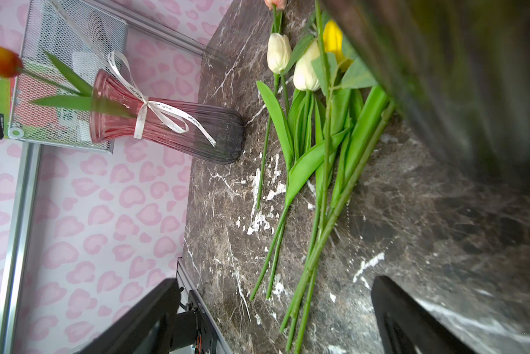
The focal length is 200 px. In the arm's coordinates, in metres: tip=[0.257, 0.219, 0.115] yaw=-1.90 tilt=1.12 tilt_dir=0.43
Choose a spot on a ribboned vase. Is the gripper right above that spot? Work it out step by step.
Ribboned vase: pixel (161, 126)
Spot straight below the gripper: (386, 268)
Error right in the image ≈ -0.244 m
Error up in the image ≈ 0.169 m
Image right, in the arm's axes = (cos(yaw), sin(yaw)) = (cos(-1.90), sin(-1.90)) = (-0.323, -0.946)
Image up, in the arm's axes = (-sin(yaw), cos(yaw)) = (0.946, -0.323)
Move = error right * image right + error up * image up = -0.244 * (-0.323, -0.946) + 0.169 * (0.946, -0.323) = (0.239, 0.176) m
Target = tip + move = (0.257, 0.219) + (0.239, 0.176) = (0.496, 0.395) m
Length of the move = sqrt(0.239^2 + 0.176^2) = 0.297 m
Lined up (within 0.02 m)? 0.297 >= 0.02, so no
